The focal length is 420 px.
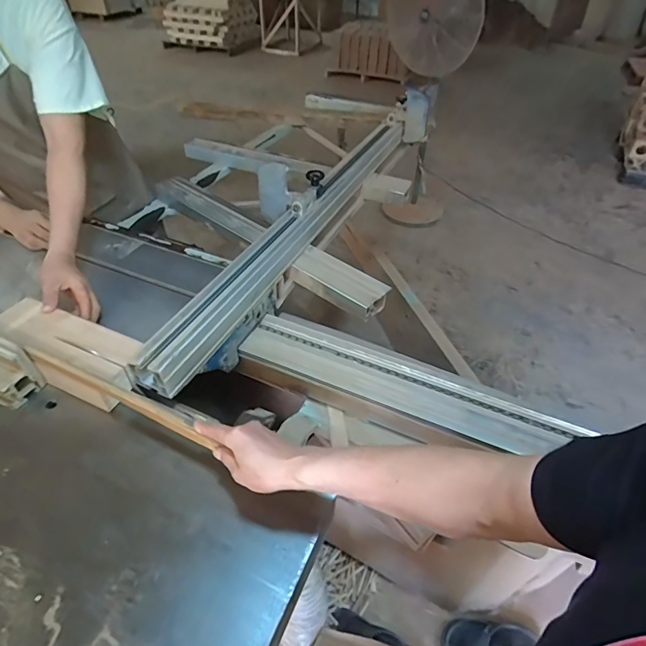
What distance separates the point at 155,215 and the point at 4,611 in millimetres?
1156

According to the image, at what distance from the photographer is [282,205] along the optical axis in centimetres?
116.0

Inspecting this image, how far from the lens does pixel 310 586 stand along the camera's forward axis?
90.2cm

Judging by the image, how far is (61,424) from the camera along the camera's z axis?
723 mm

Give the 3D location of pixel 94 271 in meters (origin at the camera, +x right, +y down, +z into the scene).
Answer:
(-0.570, -0.130, 1.058)

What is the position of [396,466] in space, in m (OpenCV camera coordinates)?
(0.082, 0.160, 0.472)

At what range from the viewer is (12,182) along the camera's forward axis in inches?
44.14

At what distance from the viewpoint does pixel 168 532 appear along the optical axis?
1.946 feet

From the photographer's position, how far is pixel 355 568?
1.341 meters

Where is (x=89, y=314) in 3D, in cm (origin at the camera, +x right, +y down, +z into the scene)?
(-47.1, -1.7, 85.6)

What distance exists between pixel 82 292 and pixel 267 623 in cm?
68.8

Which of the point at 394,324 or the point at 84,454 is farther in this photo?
the point at 394,324

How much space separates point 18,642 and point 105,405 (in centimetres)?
32.6

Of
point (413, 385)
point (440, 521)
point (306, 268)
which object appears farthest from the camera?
point (306, 268)

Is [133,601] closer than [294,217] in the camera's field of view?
Yes

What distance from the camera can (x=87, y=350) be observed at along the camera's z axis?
0.760m

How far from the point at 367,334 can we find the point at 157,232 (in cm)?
122.9

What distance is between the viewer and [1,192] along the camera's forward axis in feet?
4.097

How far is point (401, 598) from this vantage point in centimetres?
133.6

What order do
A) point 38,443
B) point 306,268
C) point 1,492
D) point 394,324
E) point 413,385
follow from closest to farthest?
point 1,492
point 38,443
point 413,385
point 306,268
point 394,324

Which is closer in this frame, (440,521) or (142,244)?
(440,521)

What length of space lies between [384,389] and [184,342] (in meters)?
0.401

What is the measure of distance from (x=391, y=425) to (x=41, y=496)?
62.5cm
